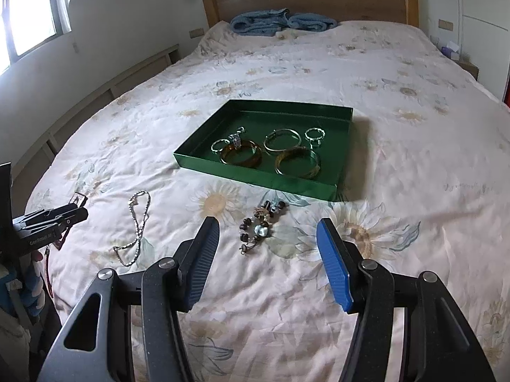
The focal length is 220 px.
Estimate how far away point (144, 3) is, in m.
1.321
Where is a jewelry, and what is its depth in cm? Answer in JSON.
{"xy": [275, 133], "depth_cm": 43.1}
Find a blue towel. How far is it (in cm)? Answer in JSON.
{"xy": [312, 22], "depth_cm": 123.5}
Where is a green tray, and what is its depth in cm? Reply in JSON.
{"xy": [259, 116], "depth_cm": 50.0}
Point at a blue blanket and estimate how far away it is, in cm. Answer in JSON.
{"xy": [267, 22], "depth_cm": 129.2}
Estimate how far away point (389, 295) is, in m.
0.057
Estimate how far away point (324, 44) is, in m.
1.057
